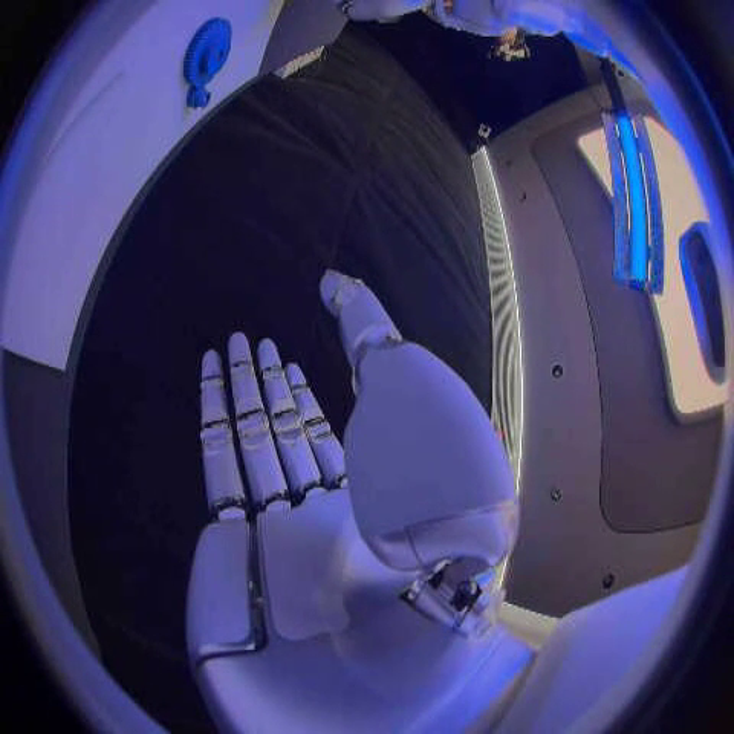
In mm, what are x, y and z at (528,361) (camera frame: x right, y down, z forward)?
(1306, -28, 1323)

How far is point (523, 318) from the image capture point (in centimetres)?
138.7

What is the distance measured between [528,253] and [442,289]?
1.138 meters

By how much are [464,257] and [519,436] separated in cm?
113.9

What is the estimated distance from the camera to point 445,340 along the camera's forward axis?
1.062 meters

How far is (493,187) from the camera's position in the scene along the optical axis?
5.418ft

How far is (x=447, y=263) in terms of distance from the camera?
113.8 cm

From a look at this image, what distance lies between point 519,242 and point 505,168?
32.12 inches

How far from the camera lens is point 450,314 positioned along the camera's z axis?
1.109 meters

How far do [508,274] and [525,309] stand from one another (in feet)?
0.987

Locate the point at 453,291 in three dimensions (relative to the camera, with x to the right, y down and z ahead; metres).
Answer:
(0.552, -0.364, 1.155)

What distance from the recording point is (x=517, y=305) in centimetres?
143.9

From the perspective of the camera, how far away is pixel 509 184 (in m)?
1.496

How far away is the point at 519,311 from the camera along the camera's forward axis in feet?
4.677

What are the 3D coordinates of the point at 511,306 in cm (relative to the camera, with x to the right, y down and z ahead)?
(124.6, -39.9, 144.1)

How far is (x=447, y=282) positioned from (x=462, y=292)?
0.640 ft

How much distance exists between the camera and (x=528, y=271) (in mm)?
1366

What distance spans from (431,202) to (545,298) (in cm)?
110.1
